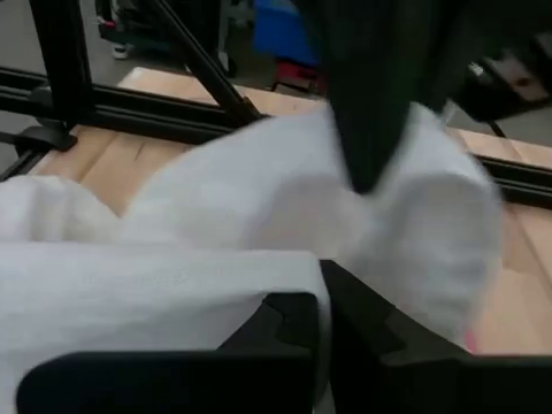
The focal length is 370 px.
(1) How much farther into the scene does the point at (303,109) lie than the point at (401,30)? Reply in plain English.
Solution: 0.47 m.
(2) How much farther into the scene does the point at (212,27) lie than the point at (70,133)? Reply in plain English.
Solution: 1.78 m.
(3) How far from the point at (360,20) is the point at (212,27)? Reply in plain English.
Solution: roughly 2.38 m
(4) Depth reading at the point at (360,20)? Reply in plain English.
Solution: That's 0.10 m.
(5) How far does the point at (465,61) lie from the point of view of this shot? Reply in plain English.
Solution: Approximately 0.11 m.
